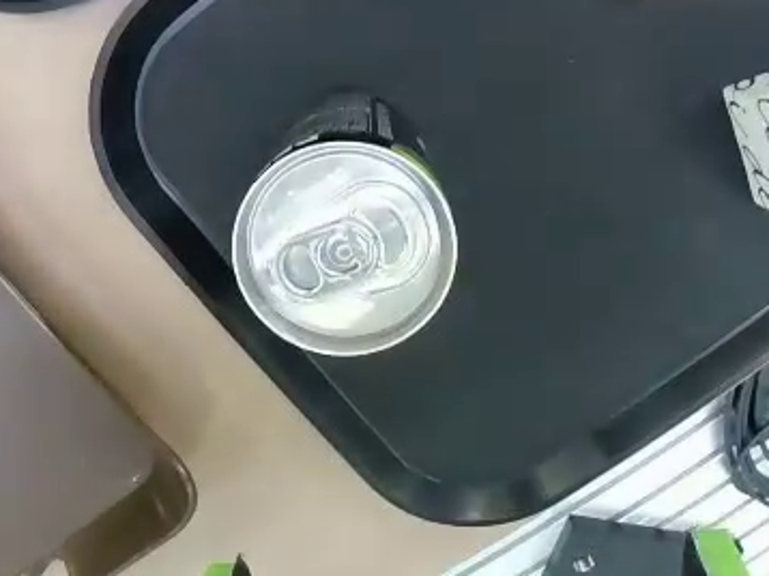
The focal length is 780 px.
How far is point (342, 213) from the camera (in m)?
0.174
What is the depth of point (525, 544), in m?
0.542
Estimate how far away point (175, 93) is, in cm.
26.9
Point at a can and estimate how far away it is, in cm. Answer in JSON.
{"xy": [344, 235], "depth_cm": 17.6}
